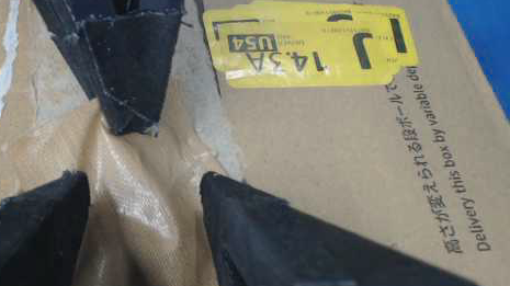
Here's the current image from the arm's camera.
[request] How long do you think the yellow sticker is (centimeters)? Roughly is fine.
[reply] I'd guess 6 cm.
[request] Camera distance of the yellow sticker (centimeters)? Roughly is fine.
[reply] Approximately 20 cm.
